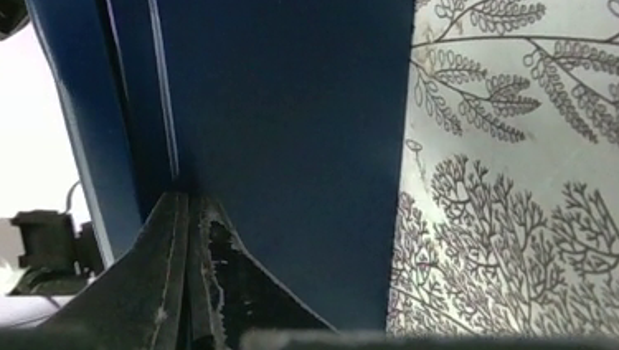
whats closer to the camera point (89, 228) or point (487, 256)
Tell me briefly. Looks like point (487, 256).
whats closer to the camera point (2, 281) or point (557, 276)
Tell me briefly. Looks like point (557, 276).
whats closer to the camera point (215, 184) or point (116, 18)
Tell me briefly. Looks like point (116, 18).
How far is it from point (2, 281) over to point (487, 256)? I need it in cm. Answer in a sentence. They're about 64.8 cm apart.
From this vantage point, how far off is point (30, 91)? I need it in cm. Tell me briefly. Looks like 97.2 cm.
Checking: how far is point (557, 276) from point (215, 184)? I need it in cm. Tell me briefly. Around 6.3 cm, point to point.
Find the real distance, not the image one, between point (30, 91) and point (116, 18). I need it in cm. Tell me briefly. About 93.7 cm, straight-line.
